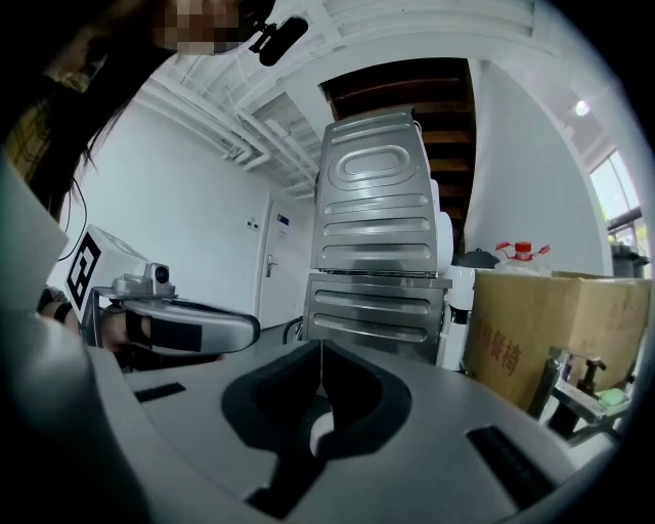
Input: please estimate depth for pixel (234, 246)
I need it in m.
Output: approximately 1.72 meters
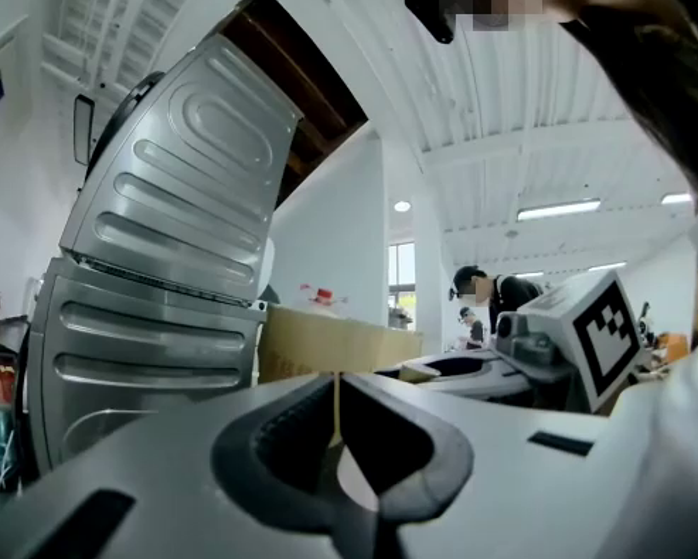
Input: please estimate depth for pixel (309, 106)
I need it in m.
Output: approximately 1.33 meters
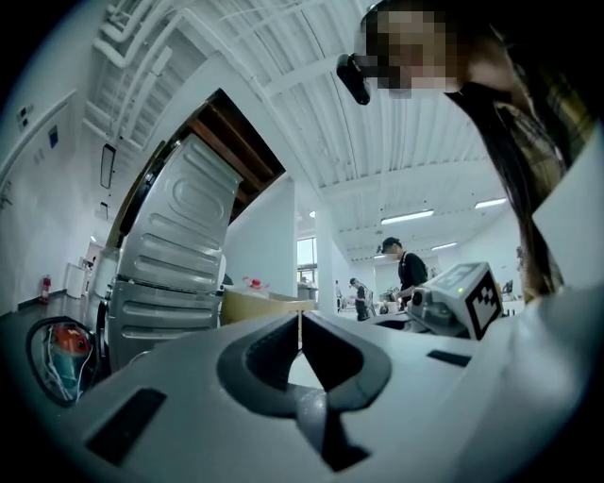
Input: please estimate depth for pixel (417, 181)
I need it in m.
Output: approximately 2.08 meters
